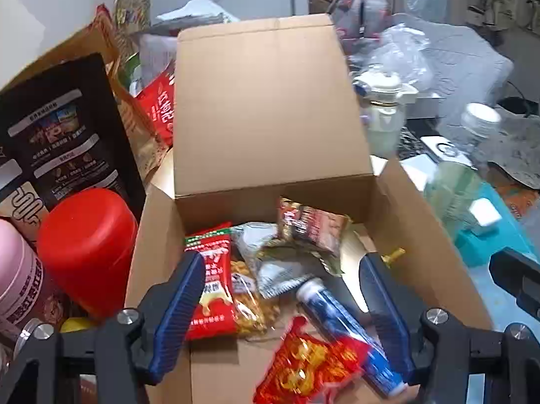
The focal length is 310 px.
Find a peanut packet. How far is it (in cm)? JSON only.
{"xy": [313, 226], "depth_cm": 28.6}
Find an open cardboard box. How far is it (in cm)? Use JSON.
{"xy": [270, 119], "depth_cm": 35.1}
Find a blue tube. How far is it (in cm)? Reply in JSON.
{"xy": [347, 329], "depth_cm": 25.5}
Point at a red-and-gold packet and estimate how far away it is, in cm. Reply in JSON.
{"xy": [313, 369], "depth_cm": 22.8}
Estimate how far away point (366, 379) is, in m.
0.237
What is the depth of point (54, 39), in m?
0.441
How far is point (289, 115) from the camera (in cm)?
35.3
